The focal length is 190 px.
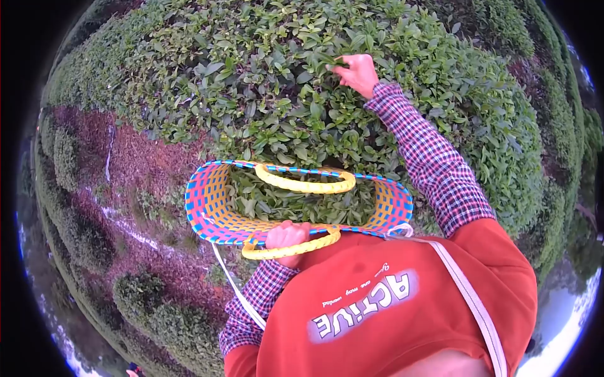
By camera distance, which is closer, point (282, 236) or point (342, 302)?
point (342, 302)

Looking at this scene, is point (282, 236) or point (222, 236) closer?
point (282, 236)

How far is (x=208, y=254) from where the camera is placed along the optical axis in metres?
1.480

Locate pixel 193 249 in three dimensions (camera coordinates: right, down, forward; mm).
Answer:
(-1017, 452, 1355)

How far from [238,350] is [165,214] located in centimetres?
177.4

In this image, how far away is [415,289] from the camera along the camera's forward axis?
0.571ft

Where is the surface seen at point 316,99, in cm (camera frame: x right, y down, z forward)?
(0.3, -20.1, 36.8)

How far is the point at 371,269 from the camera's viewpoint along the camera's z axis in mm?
227

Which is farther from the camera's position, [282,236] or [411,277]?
[282,236]

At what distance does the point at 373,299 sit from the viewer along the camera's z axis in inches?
6.96

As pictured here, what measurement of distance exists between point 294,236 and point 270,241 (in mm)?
49

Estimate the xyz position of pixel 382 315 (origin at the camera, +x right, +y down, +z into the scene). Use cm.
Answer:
(6.7, 11.9, 15.8)

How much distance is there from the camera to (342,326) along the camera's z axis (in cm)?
17.1

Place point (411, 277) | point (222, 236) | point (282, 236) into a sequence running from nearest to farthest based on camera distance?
point (411, 277) → point (282, 236) → point (222, 236)

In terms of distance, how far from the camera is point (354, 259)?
25.6cm

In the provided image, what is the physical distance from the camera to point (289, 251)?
0.236 m

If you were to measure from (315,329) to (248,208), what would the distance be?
38.2cm

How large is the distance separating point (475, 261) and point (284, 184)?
0.248 meters

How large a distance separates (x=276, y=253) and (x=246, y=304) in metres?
0.160

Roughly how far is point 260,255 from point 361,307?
142 millimetres

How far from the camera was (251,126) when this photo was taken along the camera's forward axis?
420 mm

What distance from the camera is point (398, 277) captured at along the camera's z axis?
0.633ft

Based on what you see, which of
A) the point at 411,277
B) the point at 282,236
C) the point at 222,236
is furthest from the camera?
the point at 222,236
